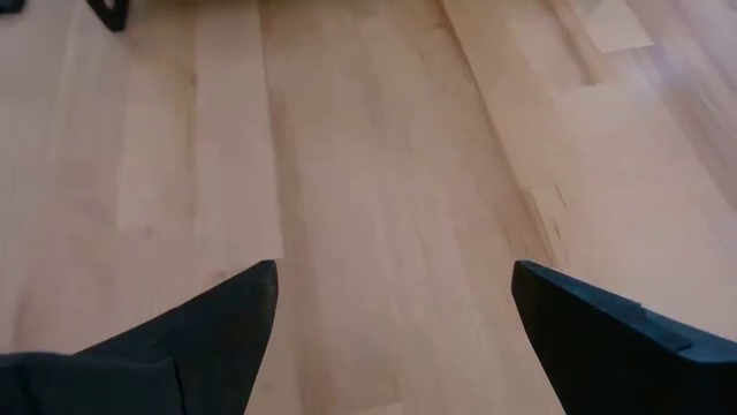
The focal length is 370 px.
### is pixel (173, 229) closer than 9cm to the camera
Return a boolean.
false

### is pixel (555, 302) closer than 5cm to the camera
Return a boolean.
false

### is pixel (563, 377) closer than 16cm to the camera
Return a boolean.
true

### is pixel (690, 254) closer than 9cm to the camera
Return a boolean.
false

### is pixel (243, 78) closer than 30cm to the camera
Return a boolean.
true

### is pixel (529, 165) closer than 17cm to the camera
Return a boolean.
false

